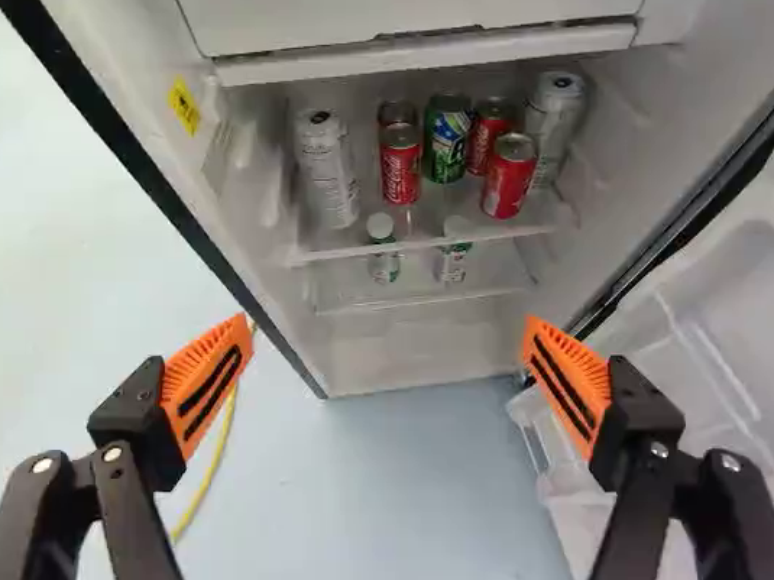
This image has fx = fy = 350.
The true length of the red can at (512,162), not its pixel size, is 10.5 cm.
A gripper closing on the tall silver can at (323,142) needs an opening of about 6.0 cm.
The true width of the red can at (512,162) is 5.2 cm.
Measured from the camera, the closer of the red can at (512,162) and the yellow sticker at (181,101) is the yellow sticker.
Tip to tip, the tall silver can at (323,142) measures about 15.2 cm.
